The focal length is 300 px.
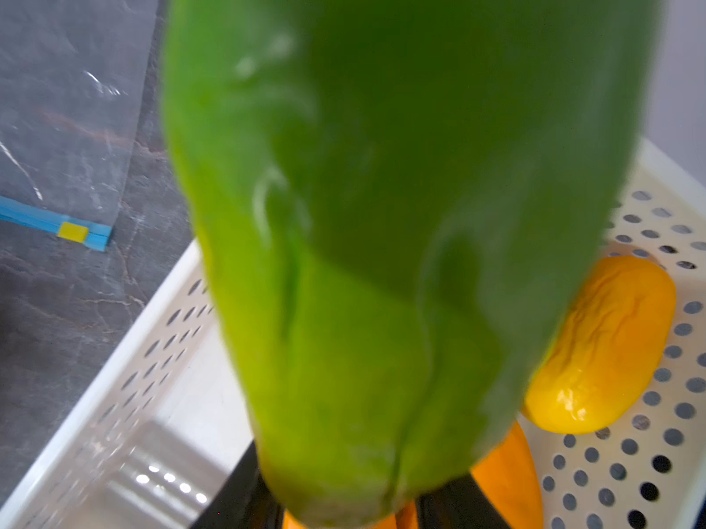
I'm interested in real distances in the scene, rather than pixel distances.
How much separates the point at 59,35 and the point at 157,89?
6.7 centimetres

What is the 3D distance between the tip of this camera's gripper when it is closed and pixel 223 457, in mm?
137

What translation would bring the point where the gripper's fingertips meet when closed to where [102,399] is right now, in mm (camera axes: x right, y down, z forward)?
(-87, -4, 7)

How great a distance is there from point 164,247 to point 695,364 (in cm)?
32.0

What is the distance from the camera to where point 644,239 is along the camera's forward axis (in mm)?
173

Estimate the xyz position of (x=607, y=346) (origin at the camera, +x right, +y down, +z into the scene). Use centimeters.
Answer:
(14.8, 4.4, 17.7)

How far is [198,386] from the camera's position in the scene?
0.19 m

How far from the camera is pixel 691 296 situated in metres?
0.18

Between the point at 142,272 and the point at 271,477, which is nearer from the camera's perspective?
the point at 271,477

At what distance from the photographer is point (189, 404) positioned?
0.608 ft

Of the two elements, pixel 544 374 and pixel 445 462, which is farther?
pixel 544 374

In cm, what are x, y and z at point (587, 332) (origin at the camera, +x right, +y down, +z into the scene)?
(14.1, 3.8, 18.3)

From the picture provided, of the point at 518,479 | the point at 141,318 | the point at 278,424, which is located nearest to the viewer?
the point at 278,424

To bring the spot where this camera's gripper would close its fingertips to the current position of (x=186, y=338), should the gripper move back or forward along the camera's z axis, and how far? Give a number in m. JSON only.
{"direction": "forward", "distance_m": 0.056}

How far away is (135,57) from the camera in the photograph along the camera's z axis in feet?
0.62

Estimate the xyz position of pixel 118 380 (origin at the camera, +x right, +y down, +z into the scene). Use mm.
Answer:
(-86, 40, 107)

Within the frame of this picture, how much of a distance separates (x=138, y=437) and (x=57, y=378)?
0.197 ft

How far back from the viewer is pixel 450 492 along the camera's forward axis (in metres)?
0.06

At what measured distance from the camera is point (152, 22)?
0.628ft

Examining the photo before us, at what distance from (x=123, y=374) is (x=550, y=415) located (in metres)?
0.23

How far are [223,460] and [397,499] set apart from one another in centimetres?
17.2

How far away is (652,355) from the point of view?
0.18 meters

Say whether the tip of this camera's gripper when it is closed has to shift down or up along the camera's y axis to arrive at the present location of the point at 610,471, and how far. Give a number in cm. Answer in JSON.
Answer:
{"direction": "down", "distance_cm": 6.4}

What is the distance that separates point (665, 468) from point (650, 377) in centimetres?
4.3

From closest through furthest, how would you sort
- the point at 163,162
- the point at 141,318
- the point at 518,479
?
the point at 141,318 < the point at 518,479 < the point at 163,162

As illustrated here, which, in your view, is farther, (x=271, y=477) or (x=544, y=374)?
(x=544, y=374)

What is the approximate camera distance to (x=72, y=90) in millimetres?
182
